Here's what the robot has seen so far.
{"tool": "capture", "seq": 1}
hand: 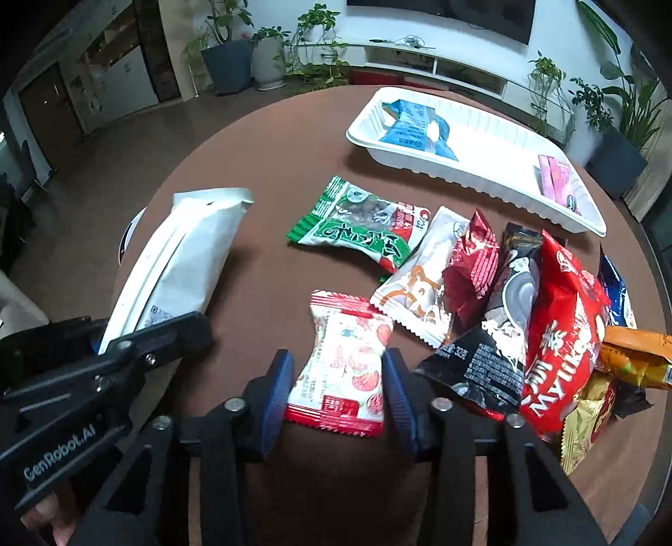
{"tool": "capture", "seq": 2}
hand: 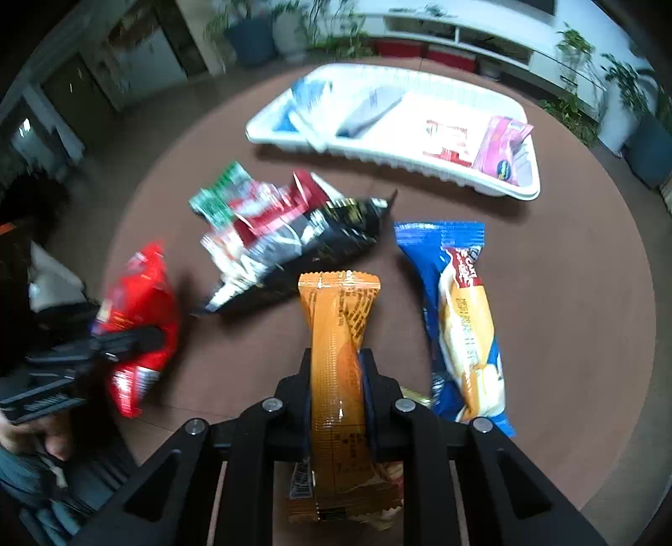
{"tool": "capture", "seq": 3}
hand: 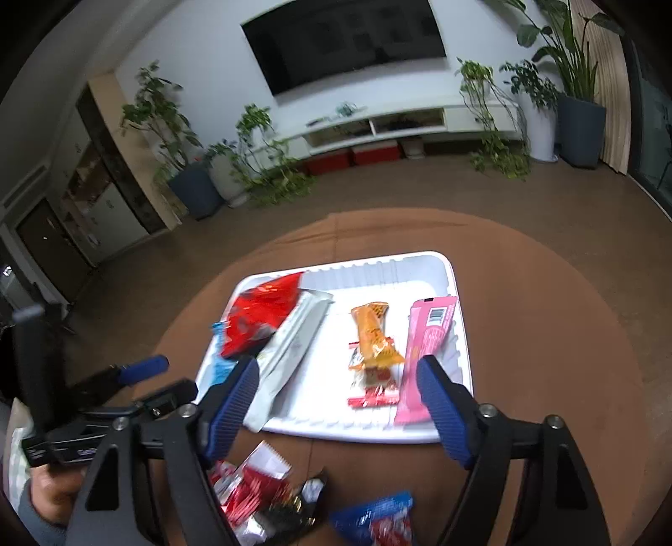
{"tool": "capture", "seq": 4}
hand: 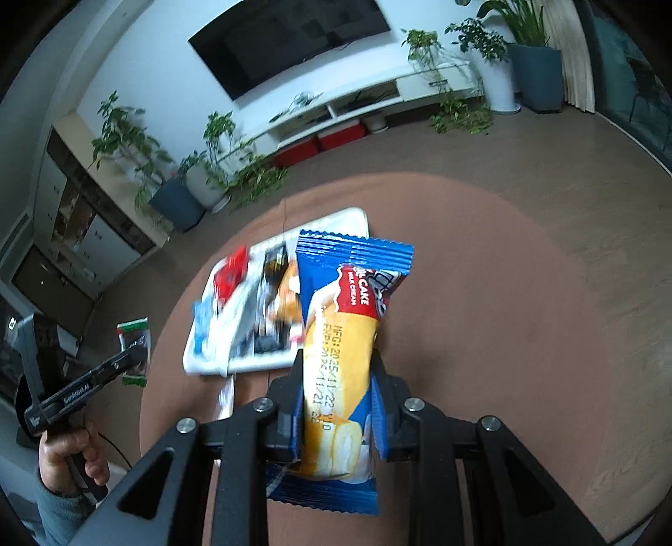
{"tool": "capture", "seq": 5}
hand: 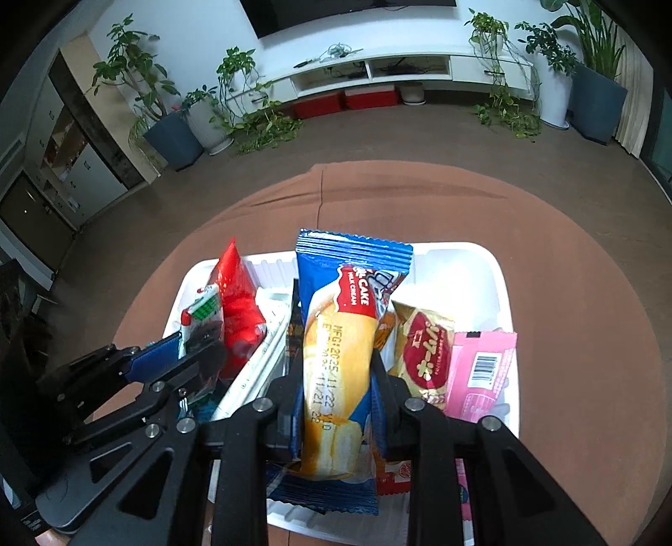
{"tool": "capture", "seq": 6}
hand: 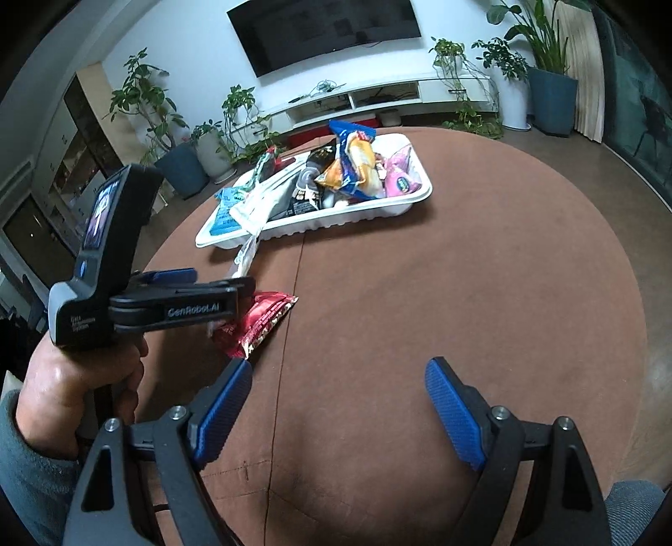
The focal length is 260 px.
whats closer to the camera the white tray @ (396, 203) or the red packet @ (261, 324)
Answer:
The nearer one is the red packet.
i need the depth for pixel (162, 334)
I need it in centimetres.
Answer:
I'd estimate 23.6 cm.
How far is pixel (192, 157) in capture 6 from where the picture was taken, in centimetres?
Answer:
Depth: 197.7 cm.
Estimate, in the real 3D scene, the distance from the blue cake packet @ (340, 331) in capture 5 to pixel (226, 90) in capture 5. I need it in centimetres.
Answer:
Roughly 217.8 cm.
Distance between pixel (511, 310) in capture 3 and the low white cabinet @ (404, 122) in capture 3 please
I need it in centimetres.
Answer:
~193.7 cm
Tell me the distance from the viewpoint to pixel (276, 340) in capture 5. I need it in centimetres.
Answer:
Its depth is about 15.4 cm.
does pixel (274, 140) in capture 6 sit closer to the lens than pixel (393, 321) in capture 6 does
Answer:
nope
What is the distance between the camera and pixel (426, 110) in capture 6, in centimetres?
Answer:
Pixel (426, 110) in capture 6 sits about 169.0 cm away.
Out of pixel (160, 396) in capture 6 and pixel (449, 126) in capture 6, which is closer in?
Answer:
The closer one is pixel (160, 396) in capture 6.
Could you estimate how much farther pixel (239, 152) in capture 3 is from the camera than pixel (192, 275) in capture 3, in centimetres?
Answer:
Looks like 27.0 cm.
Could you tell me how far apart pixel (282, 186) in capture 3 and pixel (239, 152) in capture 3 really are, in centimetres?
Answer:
Somewhere around 54.6 cm.
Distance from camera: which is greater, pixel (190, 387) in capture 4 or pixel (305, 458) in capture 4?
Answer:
Pixel (190, 387) in capture 4 sits farther back.
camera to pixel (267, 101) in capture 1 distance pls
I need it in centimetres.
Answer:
It's roughly 157.0 cm from the lens.
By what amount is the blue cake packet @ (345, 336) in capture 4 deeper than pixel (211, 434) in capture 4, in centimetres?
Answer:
Just about 3.1 cm.
